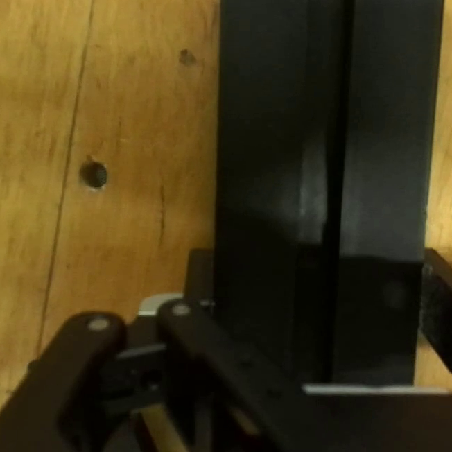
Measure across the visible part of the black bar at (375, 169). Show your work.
Real size ≈ 2.5 cm
Opposite edges: (344, 167), (428, 174)
Size in the image = sqrt((428 - 344)^2 + (174 - 167)^2) = 84 px
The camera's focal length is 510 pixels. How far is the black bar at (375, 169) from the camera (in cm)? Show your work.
Distance = focal length * real size / size in the image = 510 * 2.5 / 84 = 15.2 cm
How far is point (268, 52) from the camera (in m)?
0.142
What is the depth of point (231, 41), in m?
0.142
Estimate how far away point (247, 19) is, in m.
0.141
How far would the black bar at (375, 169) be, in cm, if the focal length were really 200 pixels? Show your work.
Distance = focal length * real size / size in the image = 200 * 2.5 / 84 = 6.0 cm
